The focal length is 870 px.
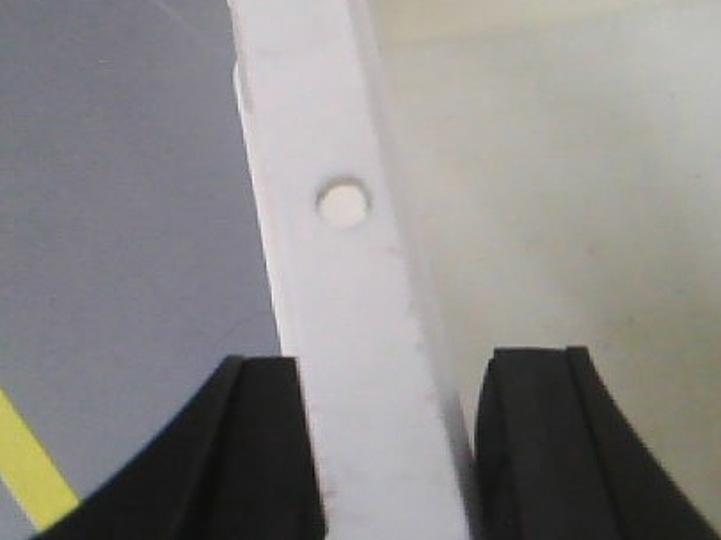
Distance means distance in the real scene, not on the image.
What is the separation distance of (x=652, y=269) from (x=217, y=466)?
265mm

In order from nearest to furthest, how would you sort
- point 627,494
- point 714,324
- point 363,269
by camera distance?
point 627,494 < point 363,269 < point 714,324

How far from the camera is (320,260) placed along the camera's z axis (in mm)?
104

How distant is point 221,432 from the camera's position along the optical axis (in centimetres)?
9.3

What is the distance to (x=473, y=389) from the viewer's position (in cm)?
31.1

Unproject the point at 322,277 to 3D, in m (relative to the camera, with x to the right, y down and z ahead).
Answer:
(-0.004, 0.001, 0.104)

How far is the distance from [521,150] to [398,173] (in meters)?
0.24

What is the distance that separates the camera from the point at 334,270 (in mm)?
104

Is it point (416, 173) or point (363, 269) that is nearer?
point (363, 269)

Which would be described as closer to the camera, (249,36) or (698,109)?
(249,36)

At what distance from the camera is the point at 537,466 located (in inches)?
3.38

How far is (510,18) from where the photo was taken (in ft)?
1.11

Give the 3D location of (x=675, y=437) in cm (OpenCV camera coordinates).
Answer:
(11.3, 6.0, 31.7)

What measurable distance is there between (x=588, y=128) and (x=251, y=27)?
0.820 ft

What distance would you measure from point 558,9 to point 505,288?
0.377 feet

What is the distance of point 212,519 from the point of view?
0.08m

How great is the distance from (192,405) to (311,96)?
4.0cm

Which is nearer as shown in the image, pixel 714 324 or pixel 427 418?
pixel 427 418

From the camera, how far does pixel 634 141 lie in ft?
1.10

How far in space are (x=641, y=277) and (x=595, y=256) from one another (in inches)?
0.74

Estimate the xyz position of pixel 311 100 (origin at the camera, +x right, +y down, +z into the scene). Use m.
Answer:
(-0.006, -0.021, 0.108)

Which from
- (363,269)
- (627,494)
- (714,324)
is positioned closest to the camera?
(627,494)

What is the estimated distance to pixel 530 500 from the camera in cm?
8.1
